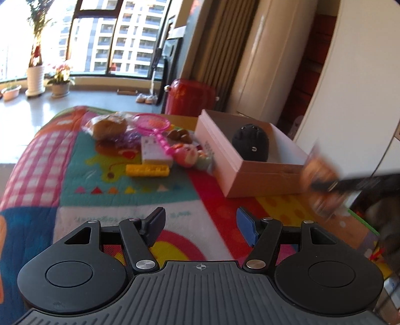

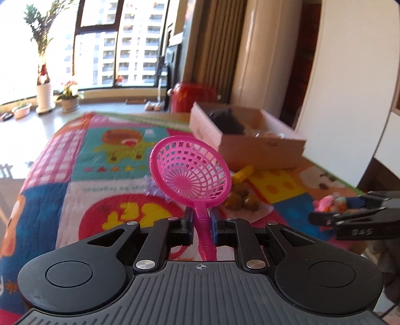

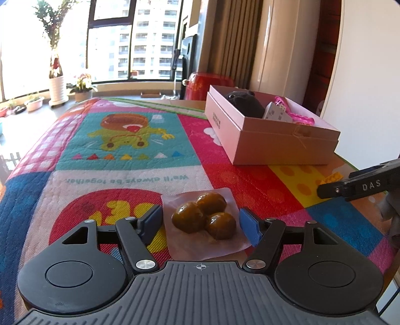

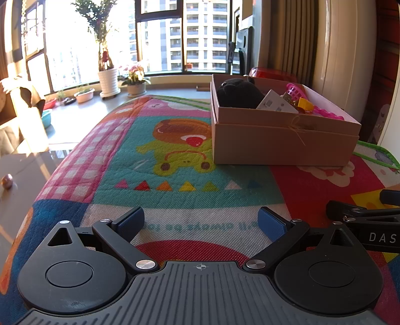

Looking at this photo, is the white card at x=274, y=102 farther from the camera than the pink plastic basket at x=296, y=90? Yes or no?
no
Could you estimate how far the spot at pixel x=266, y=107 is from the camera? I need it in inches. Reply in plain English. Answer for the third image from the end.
40.1 inches.
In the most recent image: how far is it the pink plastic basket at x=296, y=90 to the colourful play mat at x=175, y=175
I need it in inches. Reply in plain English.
That's roughly 10.0 inches.
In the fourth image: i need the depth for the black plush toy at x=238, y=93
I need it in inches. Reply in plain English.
9.4 inches.
